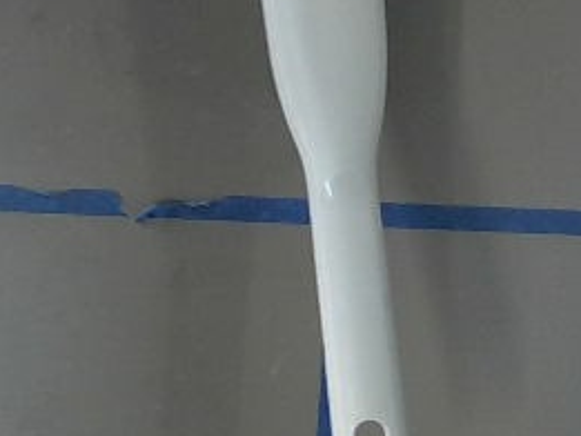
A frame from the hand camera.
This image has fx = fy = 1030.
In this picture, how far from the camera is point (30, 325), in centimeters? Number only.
39.9
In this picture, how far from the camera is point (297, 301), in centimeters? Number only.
40.3
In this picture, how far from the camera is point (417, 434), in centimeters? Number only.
41.7
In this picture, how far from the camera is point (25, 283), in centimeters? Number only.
39.6
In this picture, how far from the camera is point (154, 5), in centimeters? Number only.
37.7
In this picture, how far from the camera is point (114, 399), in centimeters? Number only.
40.8
